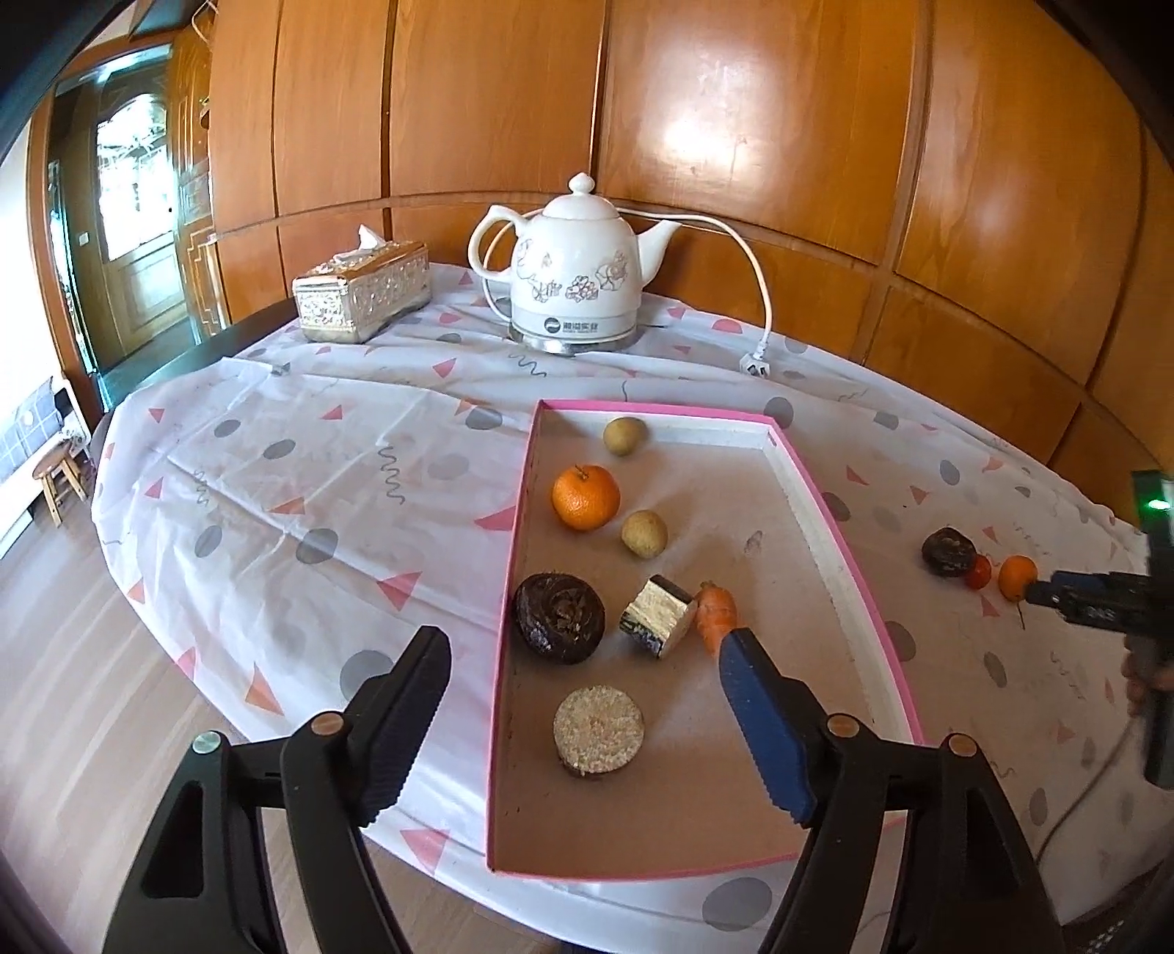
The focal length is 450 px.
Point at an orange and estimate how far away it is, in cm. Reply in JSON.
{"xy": [585, 494], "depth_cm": 25.0}
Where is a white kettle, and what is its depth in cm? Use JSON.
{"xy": [577, 273], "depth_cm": 41.1}
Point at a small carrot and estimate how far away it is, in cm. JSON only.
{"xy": [715, 617], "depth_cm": 20.8}
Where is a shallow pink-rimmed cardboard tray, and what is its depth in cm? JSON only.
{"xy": [743, 511], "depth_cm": 29.4}
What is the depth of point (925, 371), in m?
0.449
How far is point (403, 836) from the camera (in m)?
0.157
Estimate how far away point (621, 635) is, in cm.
21.9
